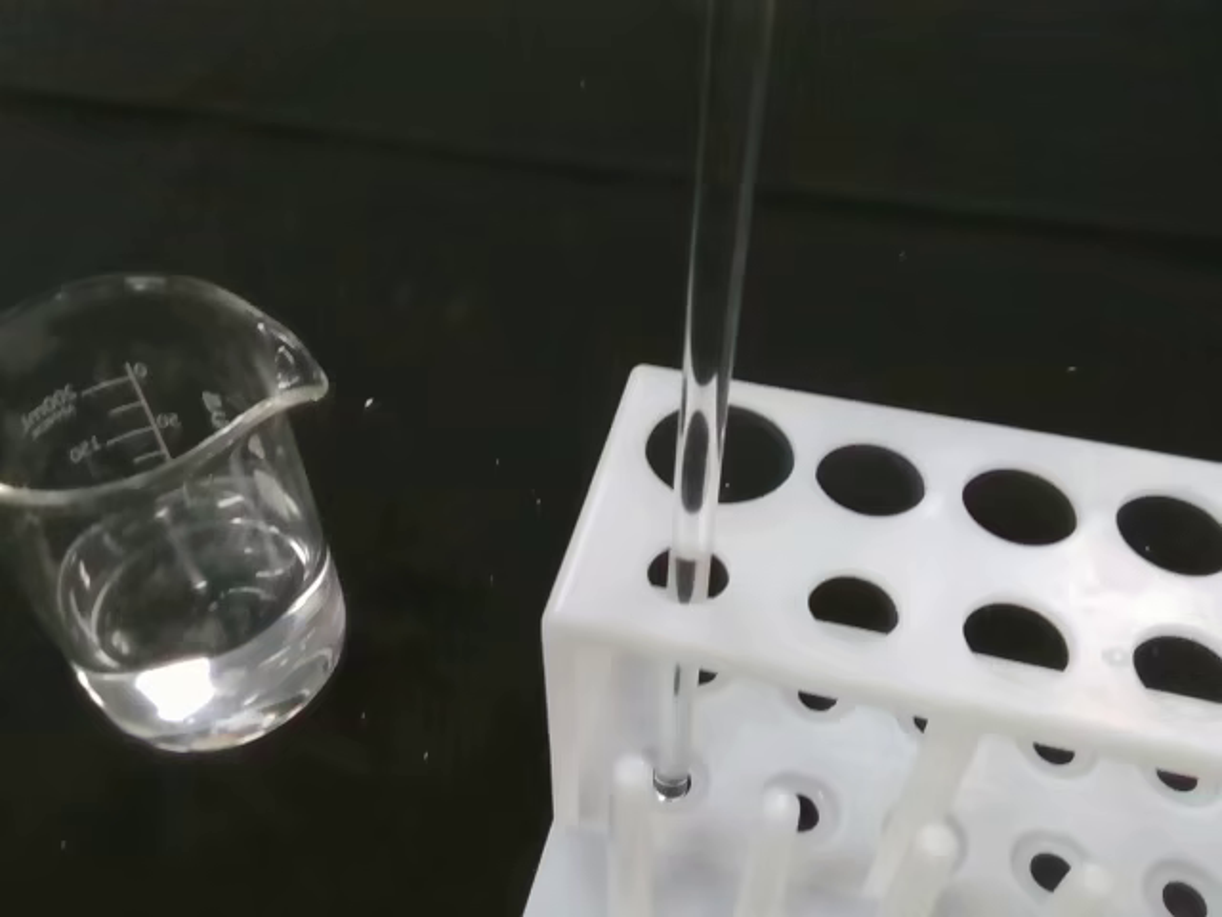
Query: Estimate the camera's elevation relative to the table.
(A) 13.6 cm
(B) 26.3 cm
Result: B
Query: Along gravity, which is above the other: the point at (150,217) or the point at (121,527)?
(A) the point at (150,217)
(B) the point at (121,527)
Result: B
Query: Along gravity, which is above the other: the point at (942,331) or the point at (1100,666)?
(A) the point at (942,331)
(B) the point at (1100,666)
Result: B
